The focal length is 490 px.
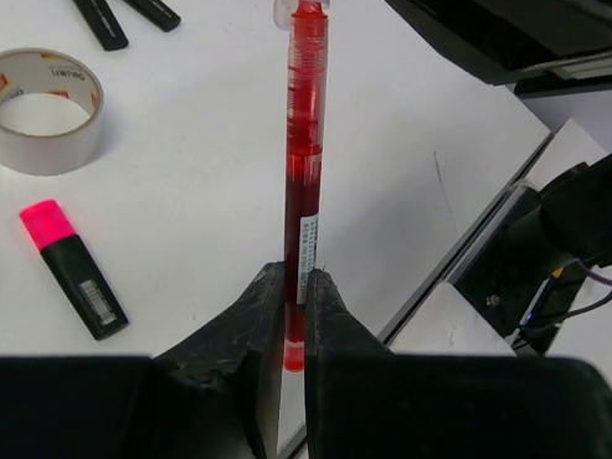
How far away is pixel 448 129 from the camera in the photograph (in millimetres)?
576

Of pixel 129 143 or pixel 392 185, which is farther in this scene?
pixel 392 185

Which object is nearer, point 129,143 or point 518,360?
point 518,360

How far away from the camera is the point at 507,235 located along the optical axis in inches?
19.39

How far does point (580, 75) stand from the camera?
0.413 feet

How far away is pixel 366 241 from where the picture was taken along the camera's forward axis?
45.1 centimetres

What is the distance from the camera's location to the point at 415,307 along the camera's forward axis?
0.44 meters

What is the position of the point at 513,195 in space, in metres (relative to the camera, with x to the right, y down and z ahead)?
(0.238, -0.039, 0.552)

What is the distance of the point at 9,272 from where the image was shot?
326mm

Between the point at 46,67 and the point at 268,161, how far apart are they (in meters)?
0.19

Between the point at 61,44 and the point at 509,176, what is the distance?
493mm

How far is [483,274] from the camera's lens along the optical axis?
0.47m

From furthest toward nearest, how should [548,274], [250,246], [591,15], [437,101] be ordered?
[437,101] → [548,274] → [250,246] → [591,15]

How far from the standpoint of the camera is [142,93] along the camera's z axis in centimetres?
43.4

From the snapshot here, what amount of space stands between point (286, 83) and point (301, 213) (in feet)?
1.31

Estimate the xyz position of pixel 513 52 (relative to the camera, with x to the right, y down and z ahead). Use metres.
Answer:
(0.056, -0.048, 0.129)

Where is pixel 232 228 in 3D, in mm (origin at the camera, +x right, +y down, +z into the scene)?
(-60, -1, 405)

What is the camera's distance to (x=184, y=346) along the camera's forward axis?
8.7 centimetres

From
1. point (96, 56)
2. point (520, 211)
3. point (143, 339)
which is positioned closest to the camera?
point (143, 339)

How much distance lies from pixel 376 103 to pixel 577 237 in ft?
0.84

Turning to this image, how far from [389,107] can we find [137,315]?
360mm

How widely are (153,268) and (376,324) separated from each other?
187mm
